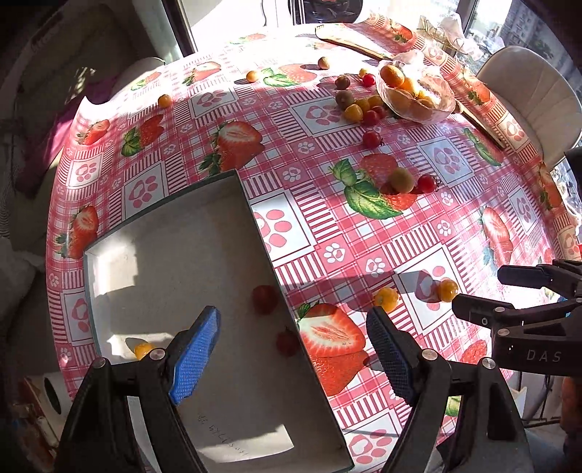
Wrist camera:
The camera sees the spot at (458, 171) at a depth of 9.1in.
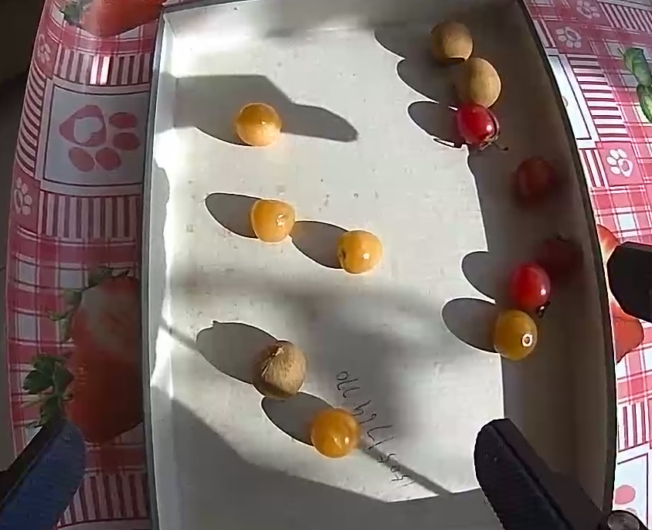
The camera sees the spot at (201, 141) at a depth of 9.9in.
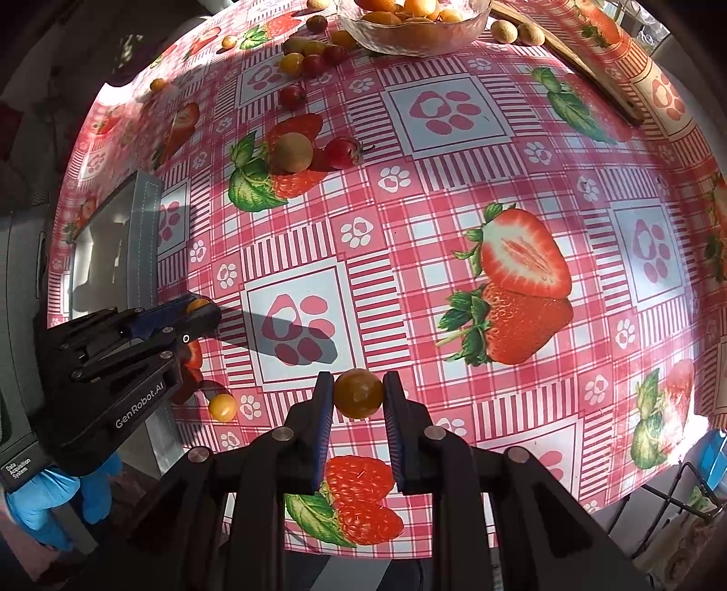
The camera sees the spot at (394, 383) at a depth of 4.3in.
